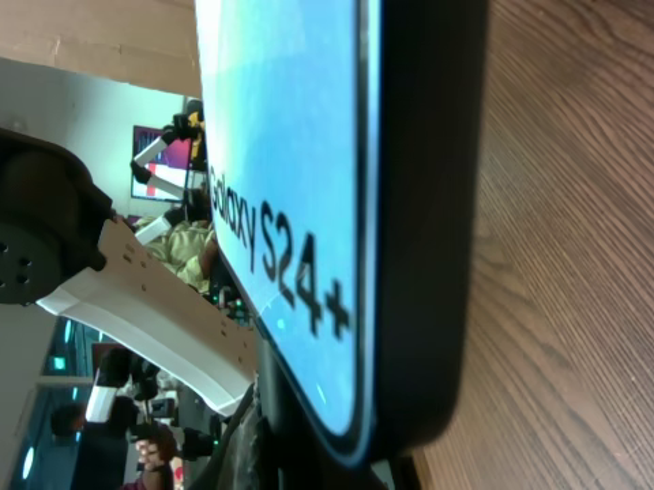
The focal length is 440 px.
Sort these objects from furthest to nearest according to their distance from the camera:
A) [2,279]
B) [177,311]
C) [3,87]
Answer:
[3,87]
[177,311]
[2,279]

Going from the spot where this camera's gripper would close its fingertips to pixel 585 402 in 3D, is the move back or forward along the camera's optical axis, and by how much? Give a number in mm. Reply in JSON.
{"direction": "forward", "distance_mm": 169}

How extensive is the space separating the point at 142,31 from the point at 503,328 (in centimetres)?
69.8

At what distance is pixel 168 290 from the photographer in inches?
12.60

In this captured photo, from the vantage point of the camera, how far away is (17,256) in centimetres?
23.1

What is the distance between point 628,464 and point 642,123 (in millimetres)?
183

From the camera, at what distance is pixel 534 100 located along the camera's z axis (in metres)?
0.328

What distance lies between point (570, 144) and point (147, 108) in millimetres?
3717

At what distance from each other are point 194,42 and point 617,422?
0.747 m

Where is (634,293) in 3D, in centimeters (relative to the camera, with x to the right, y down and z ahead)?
(16.5, 2.6, 24.5)

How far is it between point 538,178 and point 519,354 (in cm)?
12.3

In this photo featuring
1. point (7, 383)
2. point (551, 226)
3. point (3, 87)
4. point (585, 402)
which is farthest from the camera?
point (7, 383)

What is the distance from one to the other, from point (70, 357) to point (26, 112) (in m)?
2.362

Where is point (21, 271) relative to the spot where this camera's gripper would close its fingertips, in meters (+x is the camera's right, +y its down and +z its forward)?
(-0.167, -0.019, 0.143)

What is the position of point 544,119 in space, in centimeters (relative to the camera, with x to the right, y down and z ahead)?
(15.2, -8.9, 31.8)

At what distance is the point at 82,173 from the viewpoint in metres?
0.288

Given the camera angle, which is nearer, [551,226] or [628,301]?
[628,301]

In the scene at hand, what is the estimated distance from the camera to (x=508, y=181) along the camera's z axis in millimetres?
344

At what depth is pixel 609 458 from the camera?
0.808 ft

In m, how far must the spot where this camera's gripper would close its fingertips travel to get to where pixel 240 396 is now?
0.310

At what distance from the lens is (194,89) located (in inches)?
29.72

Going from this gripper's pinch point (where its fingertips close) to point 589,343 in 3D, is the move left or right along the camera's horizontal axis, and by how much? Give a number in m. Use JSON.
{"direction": "right", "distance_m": 0.159}

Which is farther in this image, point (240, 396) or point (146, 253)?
point (240, 396)

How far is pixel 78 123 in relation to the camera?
3.402 m

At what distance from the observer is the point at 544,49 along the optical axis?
32.4 cm

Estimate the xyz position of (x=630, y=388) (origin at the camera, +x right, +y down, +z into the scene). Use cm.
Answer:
(15.9, 7.6, 24.1)
